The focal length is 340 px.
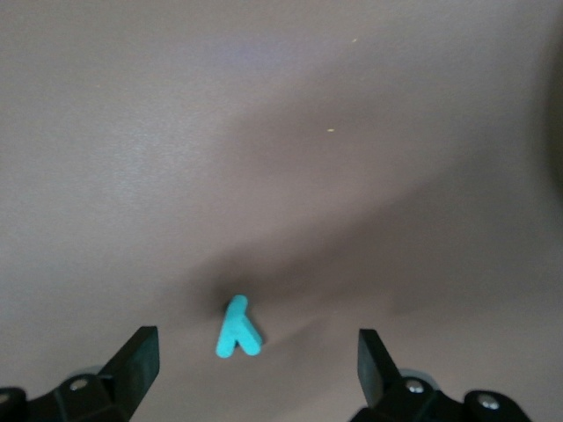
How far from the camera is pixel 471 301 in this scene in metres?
0.180

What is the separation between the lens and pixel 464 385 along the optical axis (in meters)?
0.193

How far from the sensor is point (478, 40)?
15.1 cm

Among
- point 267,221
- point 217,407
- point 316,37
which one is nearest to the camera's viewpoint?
point 316,37

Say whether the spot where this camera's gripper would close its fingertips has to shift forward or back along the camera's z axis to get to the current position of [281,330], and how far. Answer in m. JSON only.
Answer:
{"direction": "forward", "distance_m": 0.022}

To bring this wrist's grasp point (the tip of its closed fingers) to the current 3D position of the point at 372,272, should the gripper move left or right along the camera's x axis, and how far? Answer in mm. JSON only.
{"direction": "right", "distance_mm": 57}

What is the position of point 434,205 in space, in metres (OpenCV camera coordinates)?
(0.075, -0.004, 0.168)

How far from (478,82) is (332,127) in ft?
0.230

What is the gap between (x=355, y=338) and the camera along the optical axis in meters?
0.186

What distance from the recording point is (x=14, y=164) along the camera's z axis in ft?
0.547

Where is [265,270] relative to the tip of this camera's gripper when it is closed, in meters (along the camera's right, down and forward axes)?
(0.001, -0.030, 0.014)

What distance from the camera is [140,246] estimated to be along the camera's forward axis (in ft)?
0.576

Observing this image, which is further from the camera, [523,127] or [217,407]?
[217,407]

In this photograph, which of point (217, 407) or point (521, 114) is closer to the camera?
point (521, 114)

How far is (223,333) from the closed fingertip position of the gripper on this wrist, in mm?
25

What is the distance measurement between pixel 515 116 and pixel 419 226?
0.067m

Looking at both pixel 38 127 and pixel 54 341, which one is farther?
pixel 54 341

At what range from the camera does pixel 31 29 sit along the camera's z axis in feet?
0.500

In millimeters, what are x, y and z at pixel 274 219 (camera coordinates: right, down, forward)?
(-5, 4, 171)

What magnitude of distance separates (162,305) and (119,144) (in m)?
0.087

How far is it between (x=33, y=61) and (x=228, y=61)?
90 millimetres

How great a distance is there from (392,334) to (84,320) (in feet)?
0.556

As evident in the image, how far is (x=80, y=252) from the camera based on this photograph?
0.177 m

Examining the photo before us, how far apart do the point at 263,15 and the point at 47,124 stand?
0.115 m

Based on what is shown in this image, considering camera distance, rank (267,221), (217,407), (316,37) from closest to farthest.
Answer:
1. (316,37)
2. (267,221)
3. (217,407)

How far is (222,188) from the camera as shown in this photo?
0.551ft

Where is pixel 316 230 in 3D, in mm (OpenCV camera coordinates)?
(16, 9, 172)
